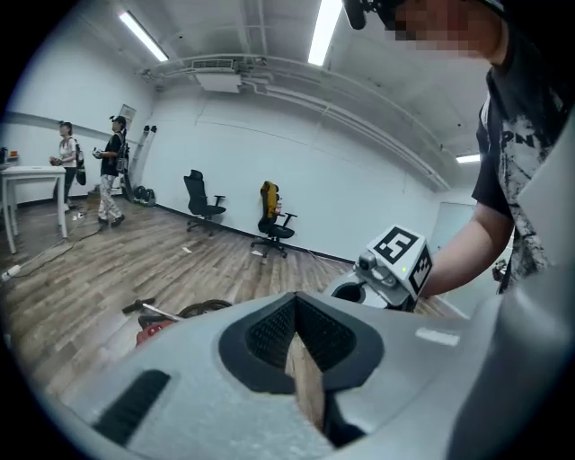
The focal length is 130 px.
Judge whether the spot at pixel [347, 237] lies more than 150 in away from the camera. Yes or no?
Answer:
No
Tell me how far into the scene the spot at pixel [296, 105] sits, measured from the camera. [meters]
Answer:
2.28 m
